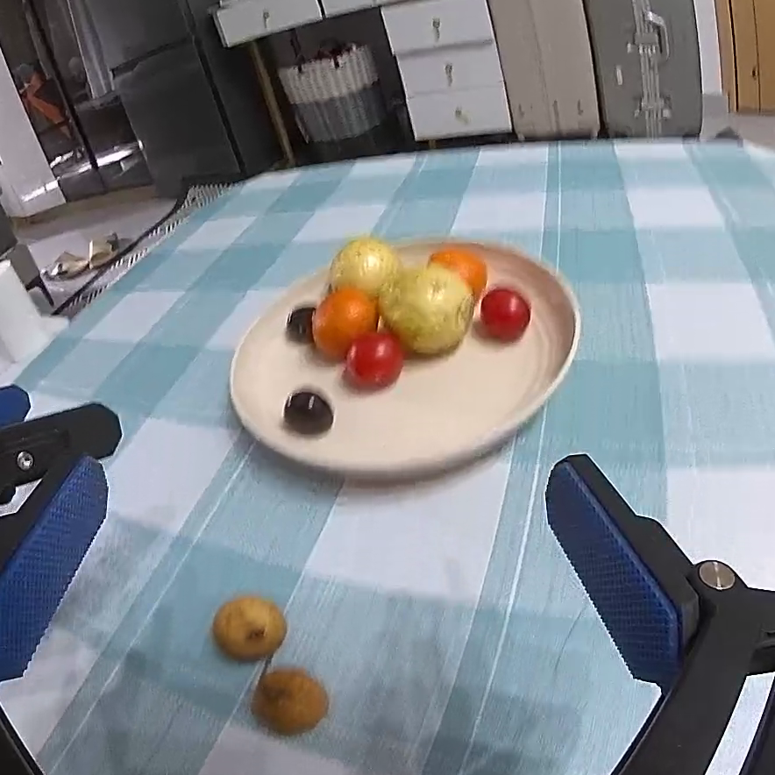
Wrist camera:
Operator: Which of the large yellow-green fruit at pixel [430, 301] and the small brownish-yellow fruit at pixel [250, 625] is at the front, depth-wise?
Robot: small brownish-yellow fruit
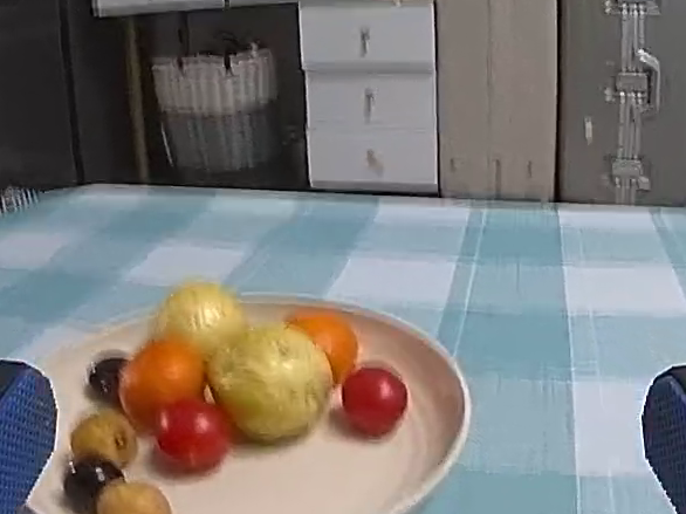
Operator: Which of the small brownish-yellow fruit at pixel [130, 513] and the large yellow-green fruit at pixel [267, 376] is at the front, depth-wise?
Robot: small brownish-yellow fruit
